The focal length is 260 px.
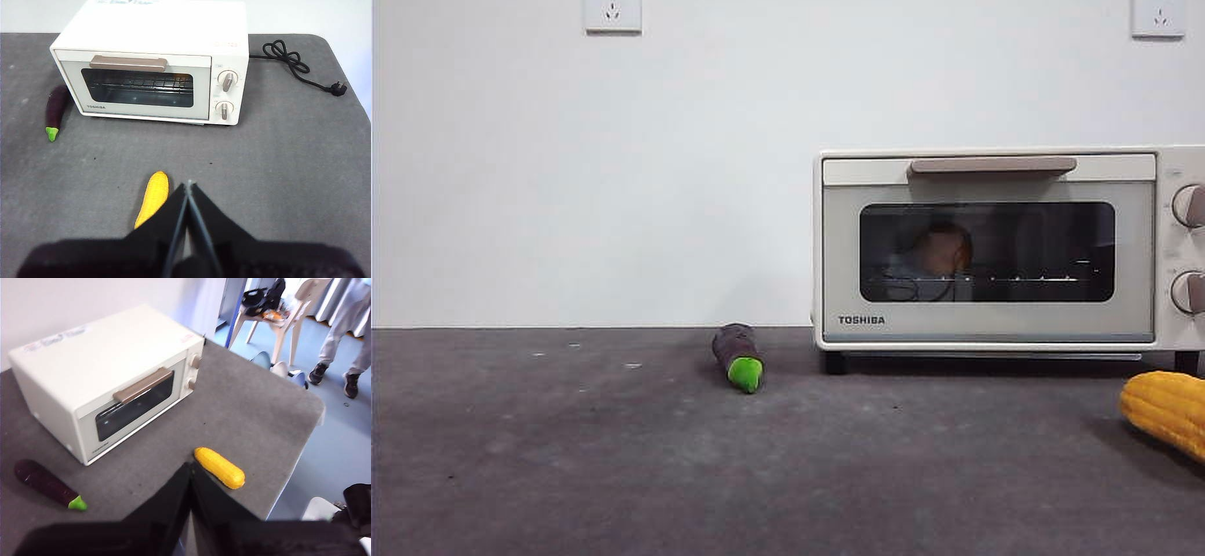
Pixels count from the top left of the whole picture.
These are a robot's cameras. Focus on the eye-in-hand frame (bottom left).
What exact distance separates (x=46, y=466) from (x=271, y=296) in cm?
202.3

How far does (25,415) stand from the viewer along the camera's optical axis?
2.131 ft

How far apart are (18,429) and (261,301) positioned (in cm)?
192.3

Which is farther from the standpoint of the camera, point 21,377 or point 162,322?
point 162,322

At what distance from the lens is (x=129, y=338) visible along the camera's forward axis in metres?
0.571

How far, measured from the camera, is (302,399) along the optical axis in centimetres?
84.5

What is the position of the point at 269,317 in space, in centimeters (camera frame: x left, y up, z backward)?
(-56.1, 70.7, -186.7)

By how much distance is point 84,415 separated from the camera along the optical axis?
452 millimetres

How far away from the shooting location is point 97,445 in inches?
21.34

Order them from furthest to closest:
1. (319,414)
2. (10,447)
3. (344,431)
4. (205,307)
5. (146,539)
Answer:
(344,431) → (205,307) → (319,414) → (10,447) → (146,539)

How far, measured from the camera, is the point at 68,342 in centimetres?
52.8

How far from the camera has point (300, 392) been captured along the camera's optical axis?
34.18 inches

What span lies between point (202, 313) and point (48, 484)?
4.315ft

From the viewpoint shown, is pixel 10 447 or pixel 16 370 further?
pixel 10 447

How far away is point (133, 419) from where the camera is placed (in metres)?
0.602

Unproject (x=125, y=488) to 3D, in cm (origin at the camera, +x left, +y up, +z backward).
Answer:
(13.6, -15.1, -56.0)
